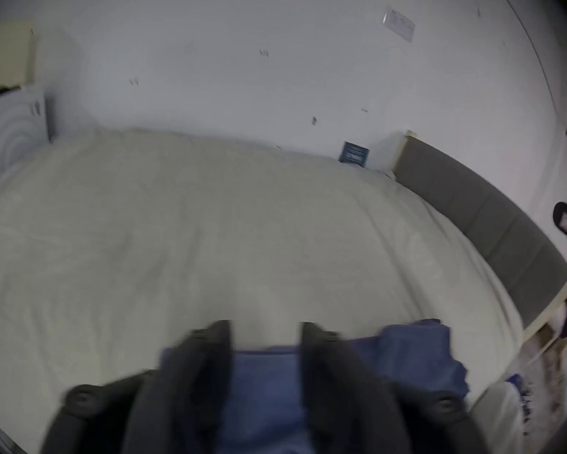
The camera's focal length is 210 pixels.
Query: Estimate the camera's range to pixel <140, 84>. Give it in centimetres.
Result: Roughly 71.4 cm.
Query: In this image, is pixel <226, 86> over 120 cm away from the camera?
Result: Nope.
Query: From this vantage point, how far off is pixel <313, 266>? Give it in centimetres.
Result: Roughly 38.2 cm.
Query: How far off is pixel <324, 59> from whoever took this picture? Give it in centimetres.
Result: Roughly 81.8 cm.
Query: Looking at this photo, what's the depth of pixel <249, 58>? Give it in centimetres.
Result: Roughly 77.1 cm.
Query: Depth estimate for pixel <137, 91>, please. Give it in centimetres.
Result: Roughly 73.2 cm.
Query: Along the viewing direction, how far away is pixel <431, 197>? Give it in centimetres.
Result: Roughly 86.6 cm.
